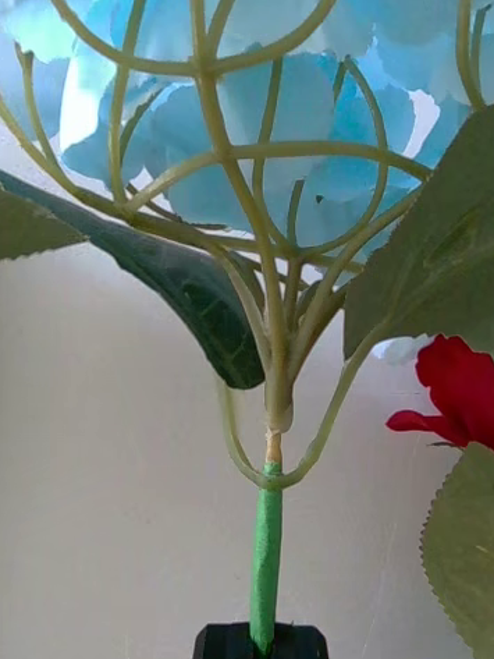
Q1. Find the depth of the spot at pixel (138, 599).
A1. 18.5 cm.

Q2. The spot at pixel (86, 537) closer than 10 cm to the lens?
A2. No.

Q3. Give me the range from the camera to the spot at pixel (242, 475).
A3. 18.8 cm.

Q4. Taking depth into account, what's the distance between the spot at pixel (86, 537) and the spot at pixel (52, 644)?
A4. 3.9 cm.

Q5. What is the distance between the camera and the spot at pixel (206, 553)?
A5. 18.5 cm.

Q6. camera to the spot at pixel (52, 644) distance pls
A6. 18.5 cm.

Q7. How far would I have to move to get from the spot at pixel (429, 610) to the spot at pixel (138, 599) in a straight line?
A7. 10.0 cm.

